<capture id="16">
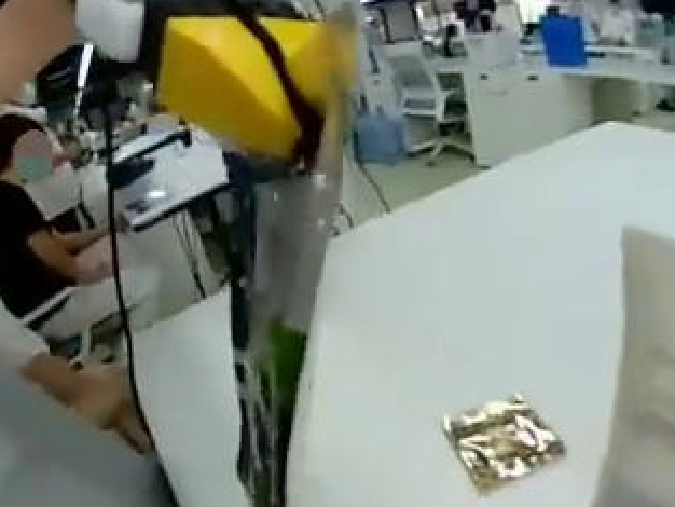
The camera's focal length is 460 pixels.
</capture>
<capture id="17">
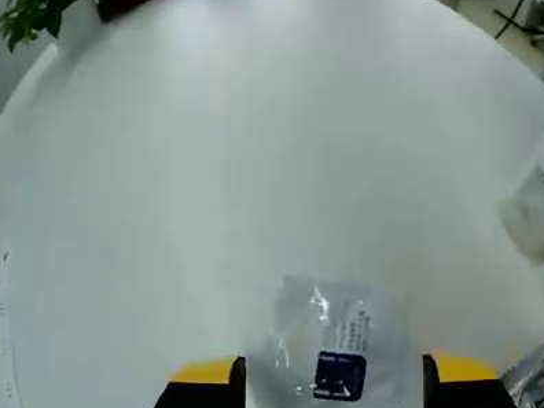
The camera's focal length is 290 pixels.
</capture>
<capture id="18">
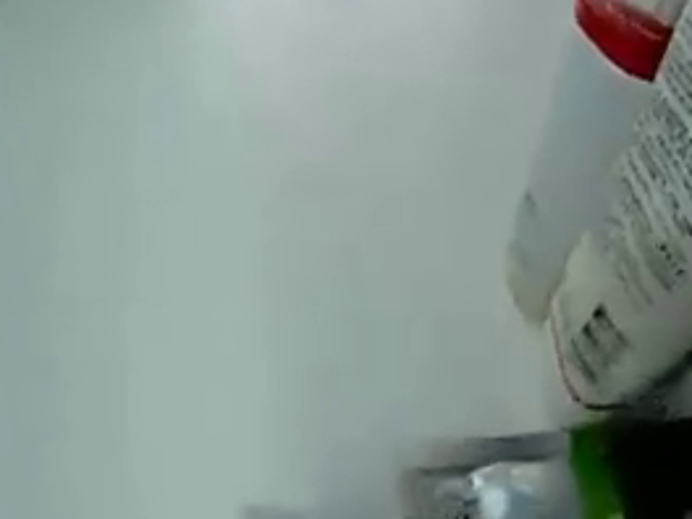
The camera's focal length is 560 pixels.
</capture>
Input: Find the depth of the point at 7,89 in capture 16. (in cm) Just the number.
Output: 20.4
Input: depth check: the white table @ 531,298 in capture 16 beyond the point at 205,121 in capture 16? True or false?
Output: true
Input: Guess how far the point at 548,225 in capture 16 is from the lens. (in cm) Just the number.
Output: 51.6
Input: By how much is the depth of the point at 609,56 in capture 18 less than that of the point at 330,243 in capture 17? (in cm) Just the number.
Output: 2.4
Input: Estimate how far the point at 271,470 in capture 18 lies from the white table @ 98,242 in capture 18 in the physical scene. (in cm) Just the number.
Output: 14.2
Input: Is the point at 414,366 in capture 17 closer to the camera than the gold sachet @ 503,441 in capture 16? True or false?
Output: true
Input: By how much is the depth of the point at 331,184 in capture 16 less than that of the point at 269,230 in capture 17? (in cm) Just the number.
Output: 5.8
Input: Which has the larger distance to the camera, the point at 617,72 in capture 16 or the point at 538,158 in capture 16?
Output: point at 617,72 in capture 16
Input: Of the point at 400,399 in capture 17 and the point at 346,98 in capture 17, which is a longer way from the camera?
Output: point at 346,98 in capture 17
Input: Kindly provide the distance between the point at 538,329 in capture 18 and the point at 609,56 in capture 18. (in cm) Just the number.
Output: 11.9
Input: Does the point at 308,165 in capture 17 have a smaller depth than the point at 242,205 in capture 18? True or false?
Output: true
